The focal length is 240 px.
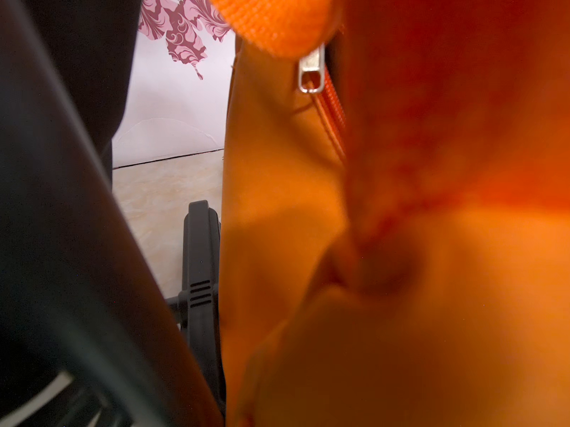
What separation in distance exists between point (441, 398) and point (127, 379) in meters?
0.085

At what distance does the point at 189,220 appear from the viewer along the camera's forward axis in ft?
0.976

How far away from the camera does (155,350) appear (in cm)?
6.7

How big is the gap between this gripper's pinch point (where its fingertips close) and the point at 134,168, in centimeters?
42.6

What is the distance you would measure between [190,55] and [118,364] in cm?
47.3

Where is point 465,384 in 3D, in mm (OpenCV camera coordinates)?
(46, 41, 68)

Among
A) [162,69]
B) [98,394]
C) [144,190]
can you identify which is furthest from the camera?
[162,69]

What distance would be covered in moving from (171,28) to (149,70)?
0.243 ft

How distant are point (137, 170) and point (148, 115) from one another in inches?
3.96

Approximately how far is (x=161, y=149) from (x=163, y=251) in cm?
27.1

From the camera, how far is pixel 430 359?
0.073m

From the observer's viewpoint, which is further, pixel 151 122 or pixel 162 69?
pixel 151 122

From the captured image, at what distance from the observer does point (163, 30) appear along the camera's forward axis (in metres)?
0.371

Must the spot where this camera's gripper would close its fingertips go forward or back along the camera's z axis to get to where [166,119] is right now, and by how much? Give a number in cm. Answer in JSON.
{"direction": "forward", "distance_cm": 34.1}

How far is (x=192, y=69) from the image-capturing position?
1.365 feet

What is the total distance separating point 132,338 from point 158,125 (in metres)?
0.469

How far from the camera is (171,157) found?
0.474 meters

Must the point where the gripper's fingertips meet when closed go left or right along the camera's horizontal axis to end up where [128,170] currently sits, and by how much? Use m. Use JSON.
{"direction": "left", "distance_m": 0.273}

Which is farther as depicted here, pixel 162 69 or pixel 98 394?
pixel 162 69

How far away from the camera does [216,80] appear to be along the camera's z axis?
441mm

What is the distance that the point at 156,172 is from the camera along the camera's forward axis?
0.399m

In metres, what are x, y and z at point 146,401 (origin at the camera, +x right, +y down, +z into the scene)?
(-0.041, 0.052, 0.069)

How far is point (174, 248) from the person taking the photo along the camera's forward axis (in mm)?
274

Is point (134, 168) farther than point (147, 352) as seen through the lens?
Yes

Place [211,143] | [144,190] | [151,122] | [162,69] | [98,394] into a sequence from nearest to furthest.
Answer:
[98,394]
[144,190]
[162,69]
[151,122]
[211,143]

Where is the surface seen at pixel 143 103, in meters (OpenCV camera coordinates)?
(-0.260, -0.189, 0.409)

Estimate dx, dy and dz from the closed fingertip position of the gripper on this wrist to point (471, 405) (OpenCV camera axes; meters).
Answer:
(0.053, -0.004, -0.032)
